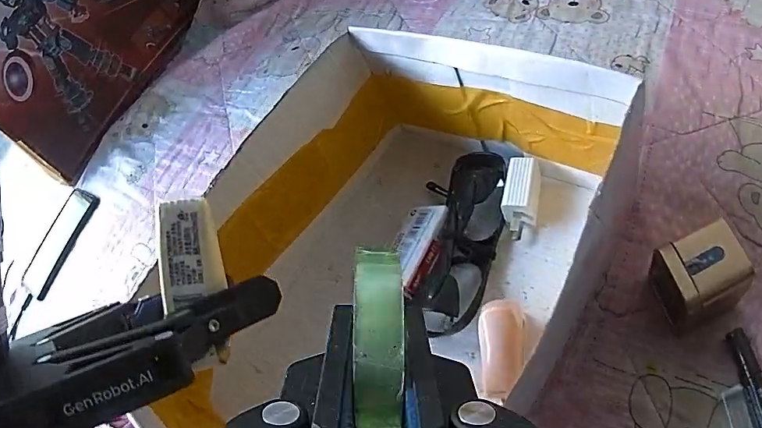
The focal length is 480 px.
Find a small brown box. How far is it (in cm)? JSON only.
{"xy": [697, 277], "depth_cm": 22.4}
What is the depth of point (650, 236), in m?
0.293
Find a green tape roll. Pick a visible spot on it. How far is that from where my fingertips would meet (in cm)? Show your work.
Where the fingertips would meet: pixel (379, 327), depth ≈ 12.9 cm
Green tape roll: pixel (377, 270), depth ≈ 10.7 cm
Forward = object depth - fingertip depth = 10.7 - 12.9 = -2.2 cm
Right of the fingertips ≈ -0.1 cm
Down from the fingertips ≈ -1.9 cm
Distance = √(forward² + right² + down²) = √((-2.2)² + (-0.1)² + (-1.9)²) = 2.9 cm
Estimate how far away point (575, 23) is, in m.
0.433
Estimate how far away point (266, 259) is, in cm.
36.1
